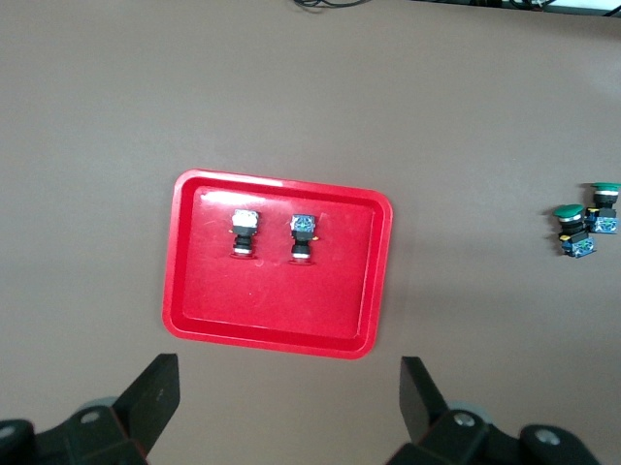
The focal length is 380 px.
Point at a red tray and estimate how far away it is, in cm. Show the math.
Position in the image: (266, 300)
Endpoints: (168, 251), (384, 277)
Size in pixels = sqrt((384 - 168)^2 + (277 - 251)^2) = 218 px
Physical size: about 33.6 cm
Distance from the camera = focal length * physical size / size in pixels = 380 * 33.6 / 218 = 58.6 cm
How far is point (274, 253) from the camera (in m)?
0.60
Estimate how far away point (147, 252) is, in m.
0.60
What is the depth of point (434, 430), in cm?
10.2
